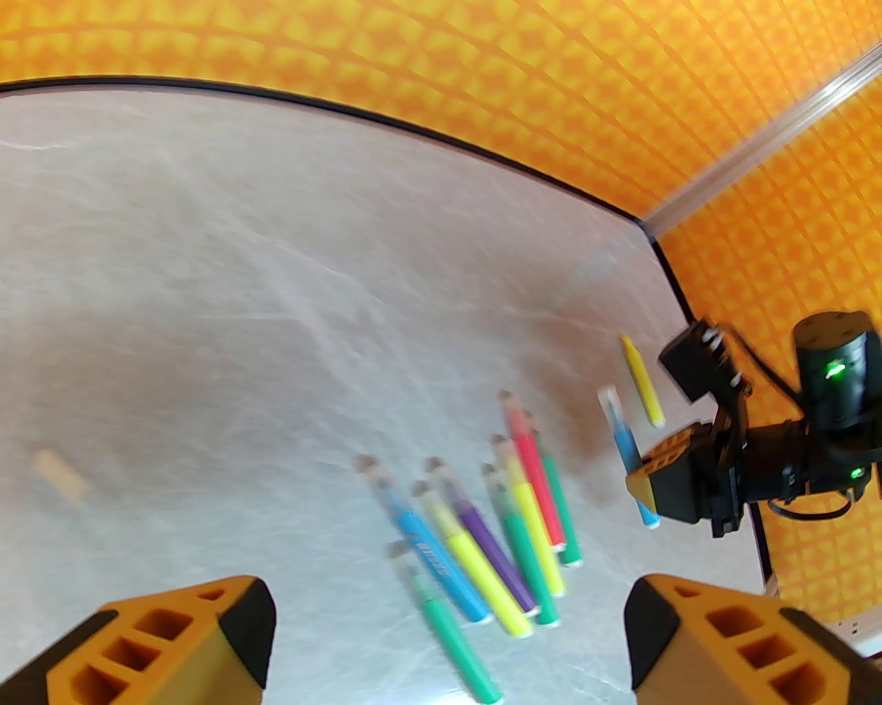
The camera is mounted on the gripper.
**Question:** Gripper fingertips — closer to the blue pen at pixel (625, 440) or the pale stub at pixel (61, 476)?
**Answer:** The pale stub.

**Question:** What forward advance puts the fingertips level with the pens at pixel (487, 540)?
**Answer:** 0.157 meters.

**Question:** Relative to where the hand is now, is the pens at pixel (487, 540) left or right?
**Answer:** Right.

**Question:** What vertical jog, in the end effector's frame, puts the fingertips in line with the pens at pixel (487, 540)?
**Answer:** 0.163 meters down.

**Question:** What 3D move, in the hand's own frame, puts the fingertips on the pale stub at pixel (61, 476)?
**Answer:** 0.200 meters left, 0.052 meters down, 0.083 meters forward.

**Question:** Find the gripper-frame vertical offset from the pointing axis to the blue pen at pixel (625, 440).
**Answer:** 0.122 meters down.

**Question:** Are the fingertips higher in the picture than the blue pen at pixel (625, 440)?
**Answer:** No.

